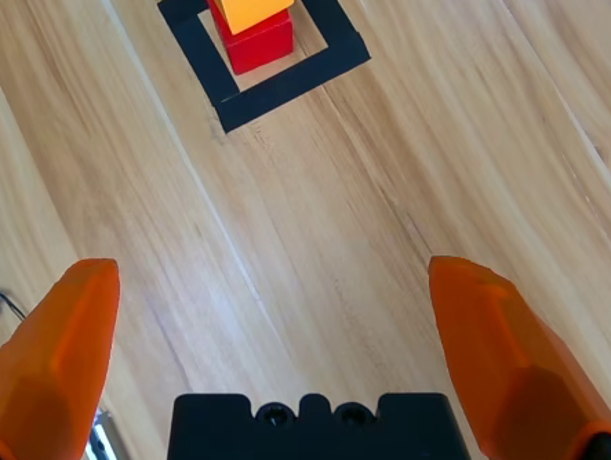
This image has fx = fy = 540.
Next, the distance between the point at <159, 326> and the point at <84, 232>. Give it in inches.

3.0 in

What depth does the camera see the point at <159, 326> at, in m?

0.324 m

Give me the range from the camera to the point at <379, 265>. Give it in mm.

328 mm

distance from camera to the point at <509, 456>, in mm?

110 mm

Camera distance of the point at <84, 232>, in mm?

332 mm

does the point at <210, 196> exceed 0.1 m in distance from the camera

yes

